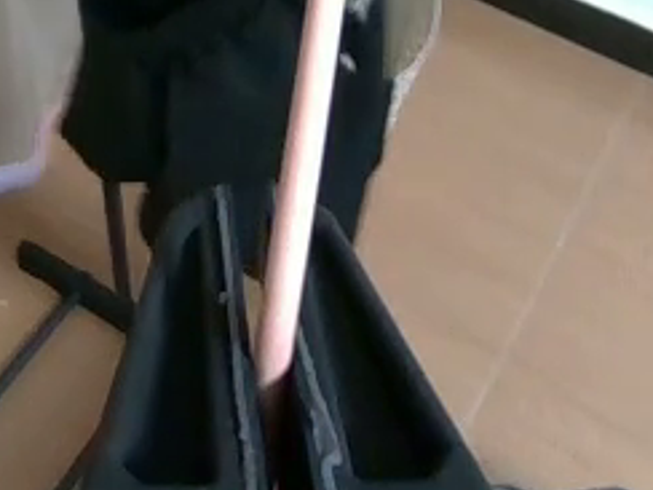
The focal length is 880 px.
I want the one farther from the camera, the point at x=520, y=180 or the point at x=6, y=38. the point at x=520, y=180
I want the one farther from the camera, the point at x=475, y=73 or the point at x=619, y=376. the point at x=475, y=73
I want the one farther from the camera, the point at x=632, y=124 or the point at x=643, y=328. the point at x=632, y=124
Can you estimate how far the point at x=6, y=38 is from the point at x=619, y=376 in cm? roughly 98 centimetres
